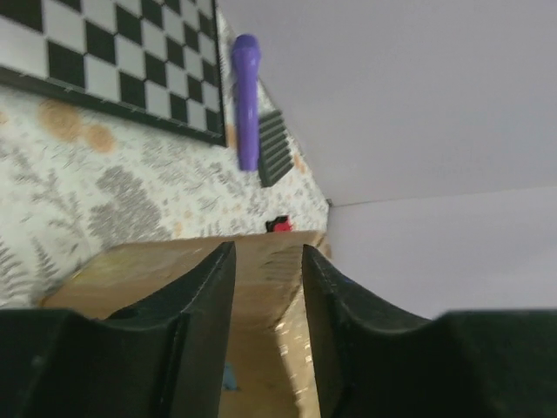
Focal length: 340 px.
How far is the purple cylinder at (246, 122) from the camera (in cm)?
57.8
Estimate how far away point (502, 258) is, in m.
0.80
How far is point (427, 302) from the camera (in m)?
0.81
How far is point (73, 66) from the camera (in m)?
0.30
